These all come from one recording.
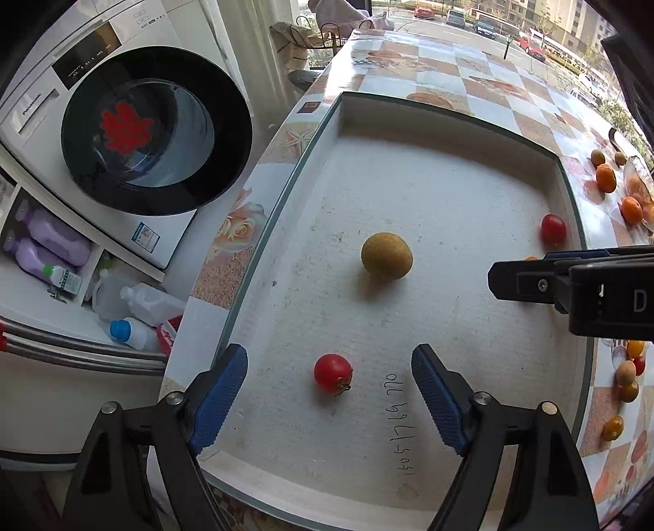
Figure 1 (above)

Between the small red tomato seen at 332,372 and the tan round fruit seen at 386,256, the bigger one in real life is the tan round fruit.
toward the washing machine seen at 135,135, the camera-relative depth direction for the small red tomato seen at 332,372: farther
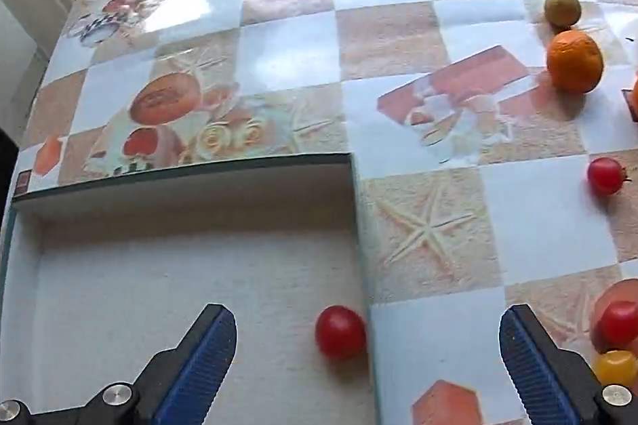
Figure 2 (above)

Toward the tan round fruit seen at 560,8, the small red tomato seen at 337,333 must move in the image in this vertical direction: up.
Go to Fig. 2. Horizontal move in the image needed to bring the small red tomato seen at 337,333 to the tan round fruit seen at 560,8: right.
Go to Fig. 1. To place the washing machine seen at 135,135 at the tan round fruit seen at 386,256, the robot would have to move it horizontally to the right in the image.
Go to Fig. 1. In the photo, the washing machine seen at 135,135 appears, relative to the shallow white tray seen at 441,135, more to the left.
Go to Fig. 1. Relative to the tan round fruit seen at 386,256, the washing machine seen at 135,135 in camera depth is farther.
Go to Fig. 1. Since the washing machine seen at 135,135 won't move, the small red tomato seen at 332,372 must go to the left in the image to meet it.
